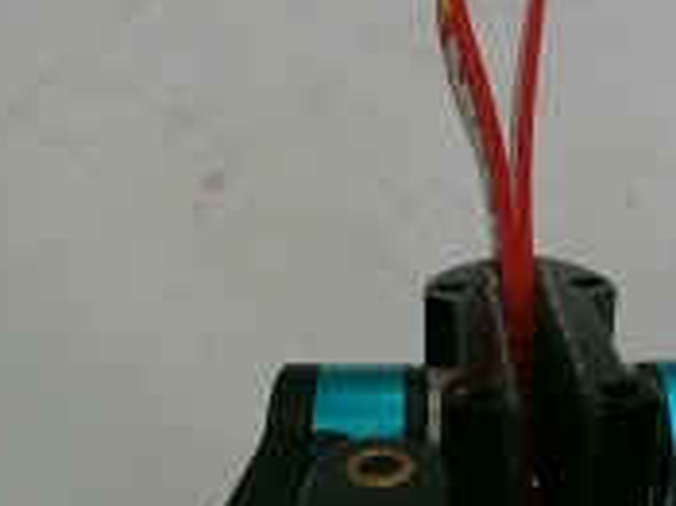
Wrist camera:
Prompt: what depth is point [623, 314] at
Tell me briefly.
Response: The z-distance from the camera to point [623, 314] is 202 millimetres.

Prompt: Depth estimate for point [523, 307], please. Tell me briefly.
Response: The depth of point [523, 307] is 101 millimetres.

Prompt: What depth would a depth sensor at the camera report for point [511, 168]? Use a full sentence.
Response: As far as I can tell, point [511, 168] is 100 millimetres from the camera.

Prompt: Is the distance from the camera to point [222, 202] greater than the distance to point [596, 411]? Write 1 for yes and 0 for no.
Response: 1

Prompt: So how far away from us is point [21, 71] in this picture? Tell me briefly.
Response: Point [21, 71] sits 330 millimetres from the camera.

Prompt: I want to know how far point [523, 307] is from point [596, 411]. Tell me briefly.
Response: From point [523, 307] to point [596, 411] it is 27 millimetres.

